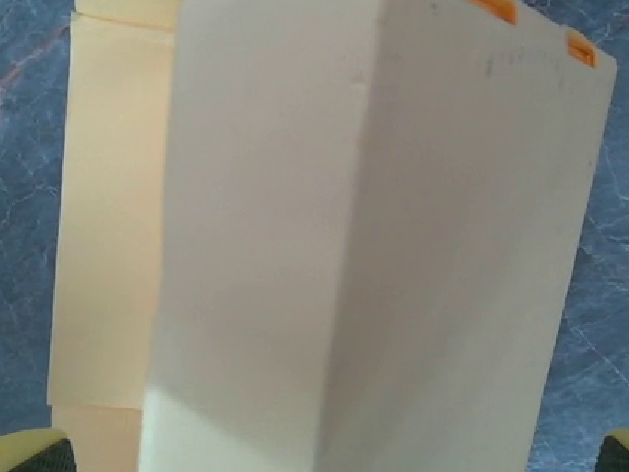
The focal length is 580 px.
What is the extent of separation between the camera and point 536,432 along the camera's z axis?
184 mm

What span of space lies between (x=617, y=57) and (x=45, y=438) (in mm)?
169

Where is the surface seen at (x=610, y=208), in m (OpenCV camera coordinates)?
(0.088, -0.008, 0.168)

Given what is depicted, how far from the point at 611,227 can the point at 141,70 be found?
153 millimetres

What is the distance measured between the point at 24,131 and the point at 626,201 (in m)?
0.223

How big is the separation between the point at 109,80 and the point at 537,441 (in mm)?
180

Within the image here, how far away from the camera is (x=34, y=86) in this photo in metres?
0.233

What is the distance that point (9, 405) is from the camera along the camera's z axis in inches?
10.26

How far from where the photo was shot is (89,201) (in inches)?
7.73

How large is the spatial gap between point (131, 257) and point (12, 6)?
0.117 meters

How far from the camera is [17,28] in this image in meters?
0.232

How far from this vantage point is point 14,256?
248mm

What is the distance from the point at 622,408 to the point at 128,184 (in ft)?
0.568

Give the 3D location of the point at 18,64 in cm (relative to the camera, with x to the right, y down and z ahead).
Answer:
(-11.8, -6.9, 23.4)

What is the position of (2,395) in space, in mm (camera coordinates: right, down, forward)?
(-140, 71, 261)

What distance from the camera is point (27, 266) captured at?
24.6 centimetres

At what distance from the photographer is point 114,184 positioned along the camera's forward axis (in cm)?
19.5

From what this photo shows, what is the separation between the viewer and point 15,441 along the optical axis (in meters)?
0.085
